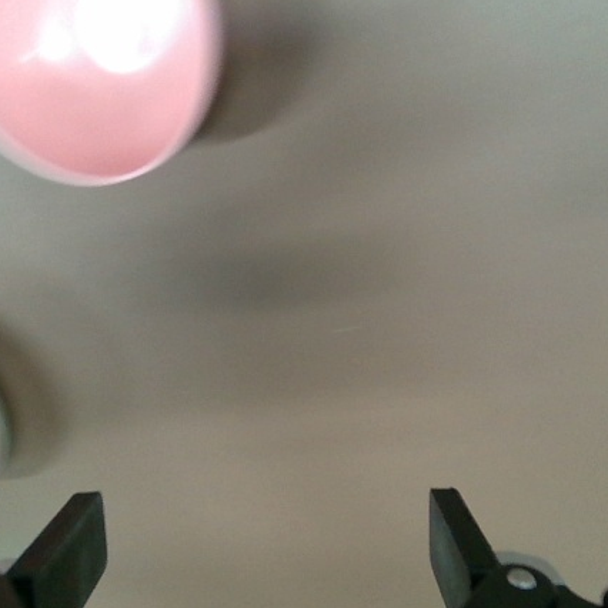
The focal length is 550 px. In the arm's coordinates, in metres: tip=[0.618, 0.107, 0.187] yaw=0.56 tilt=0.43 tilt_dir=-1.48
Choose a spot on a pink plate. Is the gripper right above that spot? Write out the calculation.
Pink plate: at (79, 57)
Spot straight below the gripper: (350, 245)
Error right in the picture ~ -0.147 m
Error up in the picture ~ 0.103 m
Picture right, in the arm's axes = (cos(yaw), sin(yaw)) = (cos(0.56), sin(0.56)) = (0.847, 0.531)
Picture up, in the arm's axes = (-sin(yaw), cos(yaw)) = (-0.531, 0.847)
Move = error right * picture right + error up * picture up = -0.147 * (0.847, 0.531) + 0.103 * (-0.531, 0.847) = (-0.179, 0.009) m
New position = tip + move = (0.618, 0.107) + (-0.179, 0.009) = (0.439, 0.116) m
Distance to move = sqrt((-0.179)**2 + 0.009**2) = 0.179 m
Lined up (within 0.02 m)? 0.179 >= 0.02, so no
